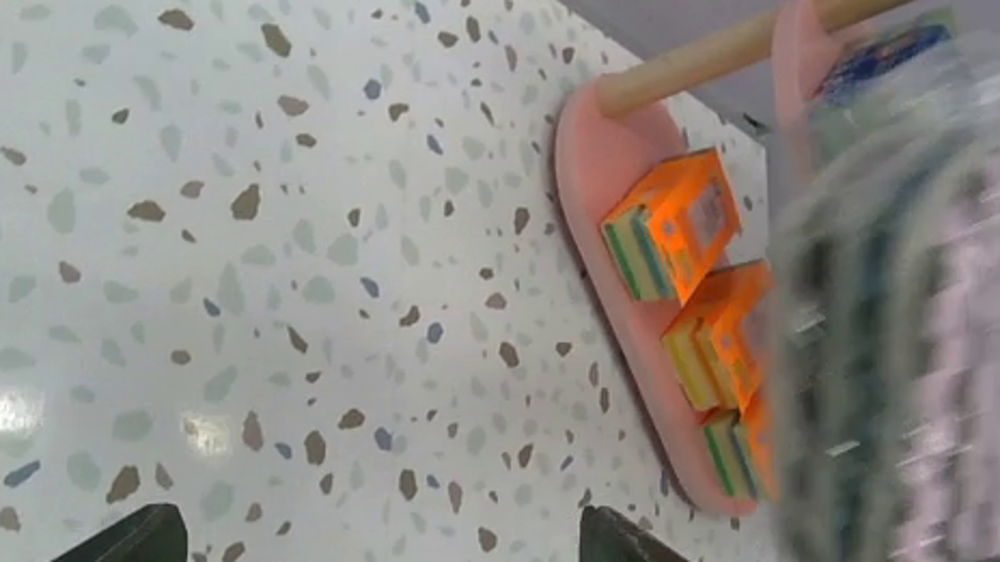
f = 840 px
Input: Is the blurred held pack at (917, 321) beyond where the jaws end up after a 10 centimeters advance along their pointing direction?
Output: No.
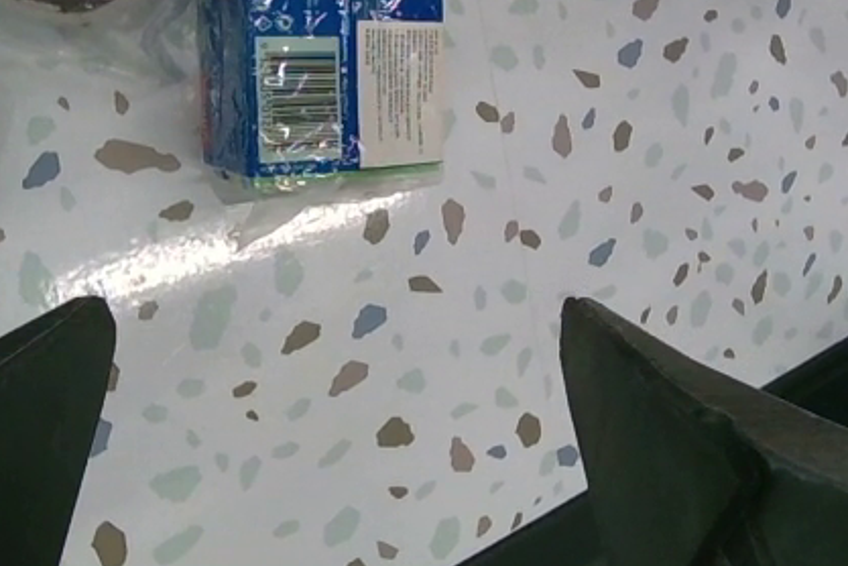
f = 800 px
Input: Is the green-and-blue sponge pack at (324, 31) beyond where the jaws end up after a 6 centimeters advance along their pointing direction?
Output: Yes.
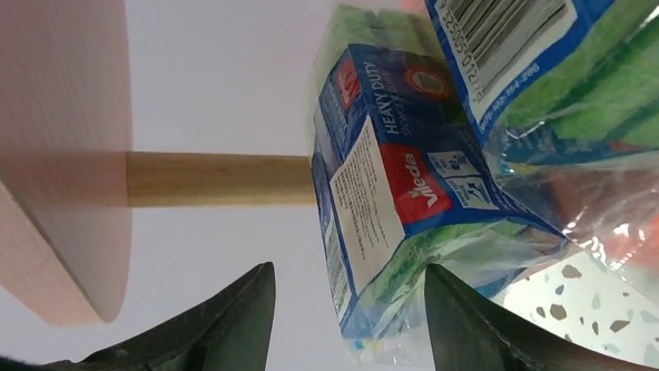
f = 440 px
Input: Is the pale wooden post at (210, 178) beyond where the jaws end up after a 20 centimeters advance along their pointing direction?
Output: No.
